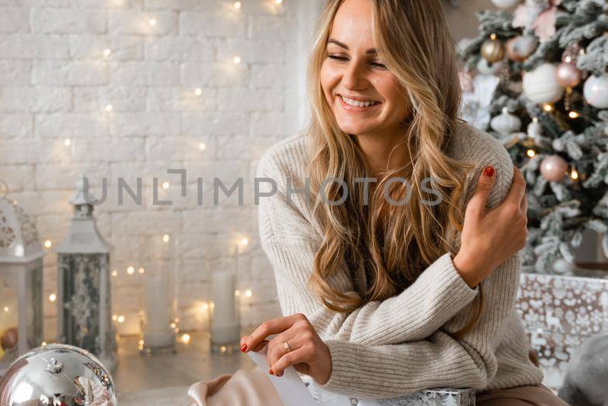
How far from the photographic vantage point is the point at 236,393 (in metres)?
2.05

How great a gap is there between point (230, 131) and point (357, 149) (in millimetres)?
1881

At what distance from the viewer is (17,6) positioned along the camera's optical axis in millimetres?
3441

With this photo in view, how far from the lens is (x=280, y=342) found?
5.18 feet

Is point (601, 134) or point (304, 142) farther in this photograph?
point (601, 134)

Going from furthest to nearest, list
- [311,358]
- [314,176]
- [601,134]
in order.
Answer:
[601,134], [314,176], [311,358]

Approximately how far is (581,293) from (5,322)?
1.59 meters

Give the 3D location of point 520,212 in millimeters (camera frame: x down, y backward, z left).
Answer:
(16, -1748, -354)

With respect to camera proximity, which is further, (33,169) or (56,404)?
(33,169)

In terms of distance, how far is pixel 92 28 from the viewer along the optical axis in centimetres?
352

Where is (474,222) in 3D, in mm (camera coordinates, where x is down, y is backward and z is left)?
(31, -1696, -271)

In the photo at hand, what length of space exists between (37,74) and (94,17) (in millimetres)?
270

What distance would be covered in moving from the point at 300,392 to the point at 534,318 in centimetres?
142

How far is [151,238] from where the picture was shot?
3659 millimetres

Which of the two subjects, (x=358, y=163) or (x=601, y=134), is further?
(x=601, y=134)

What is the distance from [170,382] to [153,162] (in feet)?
3.21

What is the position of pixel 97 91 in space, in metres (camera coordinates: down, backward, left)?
(-0.38, -3.55, 0.70)

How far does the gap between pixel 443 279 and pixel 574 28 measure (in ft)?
5.22

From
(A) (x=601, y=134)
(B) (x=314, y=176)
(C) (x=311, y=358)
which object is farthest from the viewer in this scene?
(A) (x=601, y=134)

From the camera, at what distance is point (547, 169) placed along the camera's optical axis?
9.94ft

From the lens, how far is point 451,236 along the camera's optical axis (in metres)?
1.80

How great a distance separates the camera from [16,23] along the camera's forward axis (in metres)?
3.45

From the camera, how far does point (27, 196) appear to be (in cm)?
349
